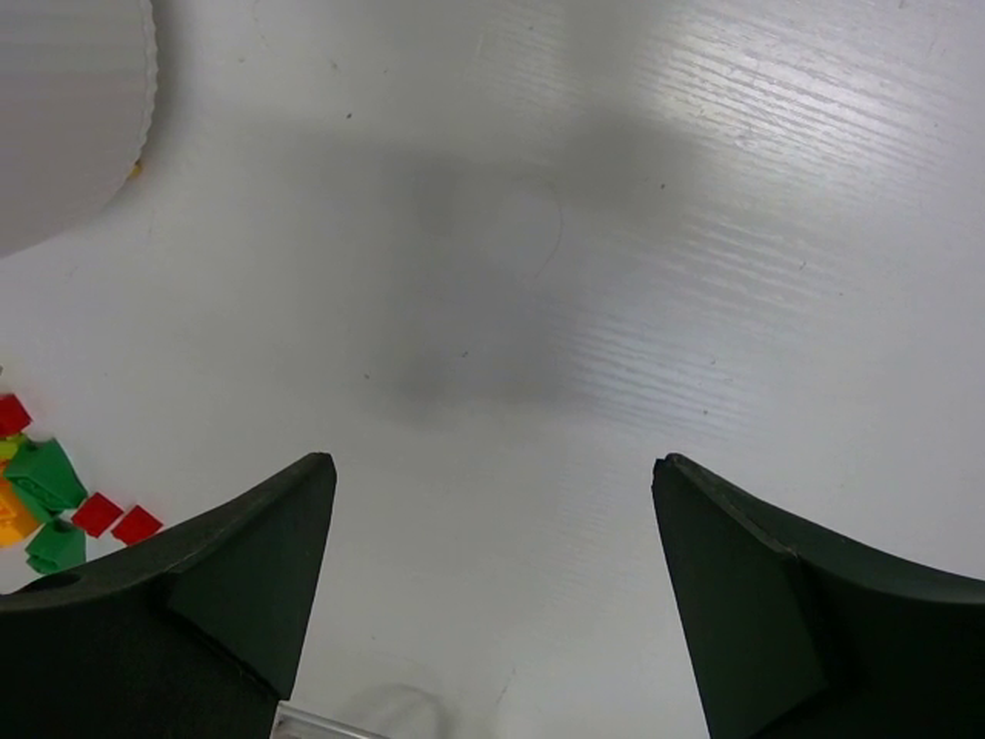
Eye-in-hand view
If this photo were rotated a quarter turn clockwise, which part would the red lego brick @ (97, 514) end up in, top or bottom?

top

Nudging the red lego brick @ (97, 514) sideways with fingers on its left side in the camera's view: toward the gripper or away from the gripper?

toward the gripper

